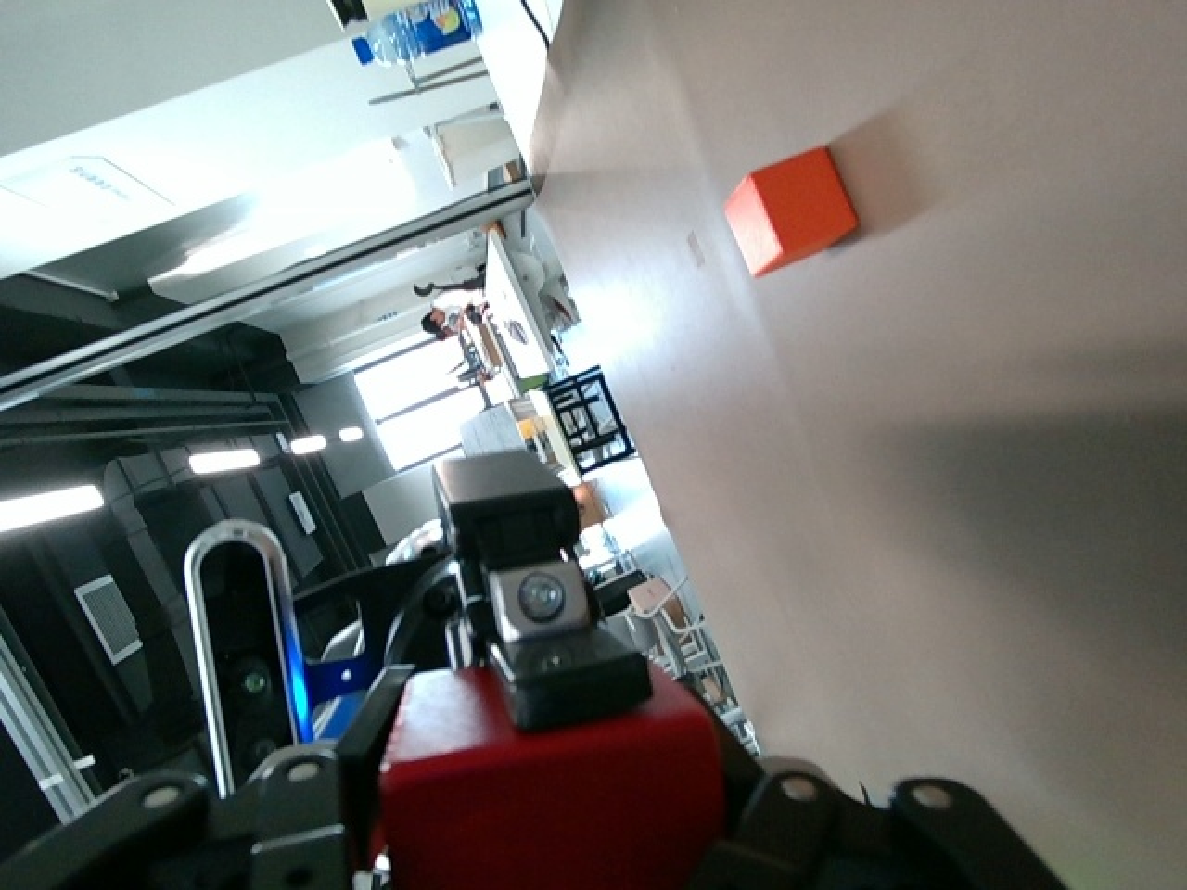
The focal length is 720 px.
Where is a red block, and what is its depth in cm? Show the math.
Location: (789, 208)
Edge pixels: (735, 232), (843, 187)
Size in pixels = sqrt((843 - 735)**2 + (232 - 187)**2) = 117 px
Physical size ~ 6.2 cm
Depth = focal length * physical size / size in pixels = 720 * 6.2 / 117 = 38.2 cm
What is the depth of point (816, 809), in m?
0.106
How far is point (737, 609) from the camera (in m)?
1.028
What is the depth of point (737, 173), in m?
0.508
